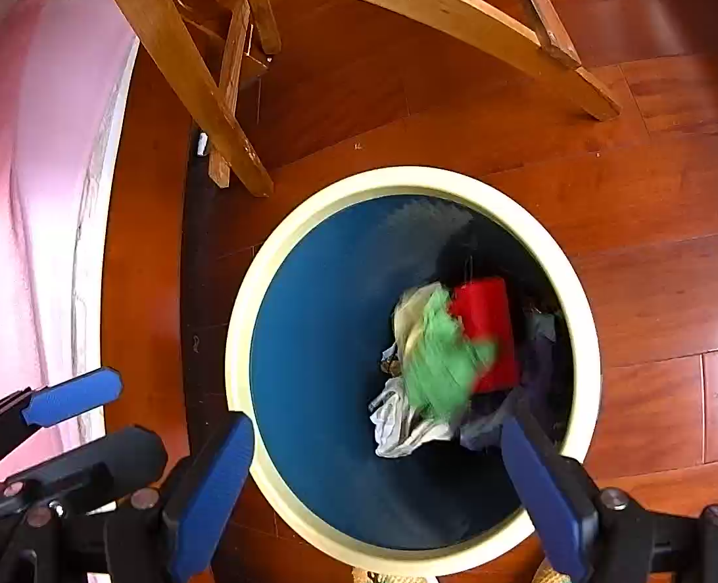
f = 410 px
(1) Report the depth difference of the spot at pixel x=258, y=101 with respect to the spot at pixel x=371, y=255. (Unit: millimetres) Just the number.
Solution: 341
(2) Does the camera see the spot at pixel x=58, y=341 at a greater distance than the bin at x=239, y=330?
Solution: yes
(3) Need depth of the spot at pixel x=601, y=299 from the camera. (Unit: millimetres) Just the number.
Solution: 360
(4) From where this photo was taken, how far away is the spot at pixel x=245, y=323? (Unit: millimetres) Just the number.
Solution: 274
